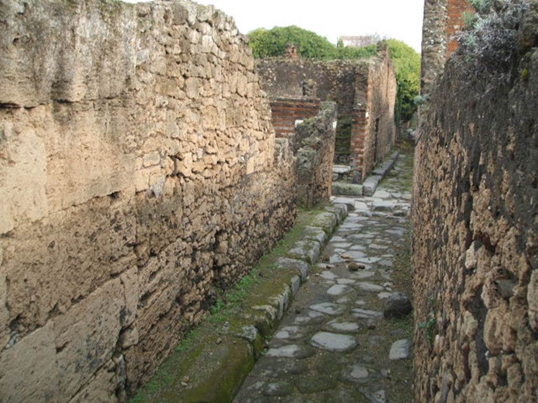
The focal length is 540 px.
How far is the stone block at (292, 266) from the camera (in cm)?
593.0
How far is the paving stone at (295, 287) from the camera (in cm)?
552.0
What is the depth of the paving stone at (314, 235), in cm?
732.0
